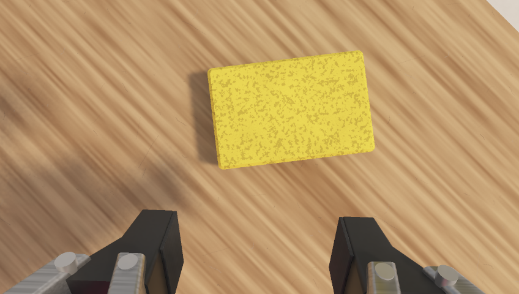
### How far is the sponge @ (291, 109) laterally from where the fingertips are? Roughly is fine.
Right by 2 cm

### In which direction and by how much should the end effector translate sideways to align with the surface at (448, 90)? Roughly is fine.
Right by 14 cm

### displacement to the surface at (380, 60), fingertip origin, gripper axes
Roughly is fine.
Right by 9 cm, up by 1 cm, forward by 16 cm

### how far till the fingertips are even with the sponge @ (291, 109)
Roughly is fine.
11 cm

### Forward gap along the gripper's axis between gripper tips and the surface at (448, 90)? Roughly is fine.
15 cm

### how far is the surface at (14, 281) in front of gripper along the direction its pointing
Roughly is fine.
7 cm

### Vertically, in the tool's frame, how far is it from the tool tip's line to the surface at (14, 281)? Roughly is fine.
Down by 12 cm

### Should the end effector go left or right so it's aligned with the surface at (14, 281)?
Left

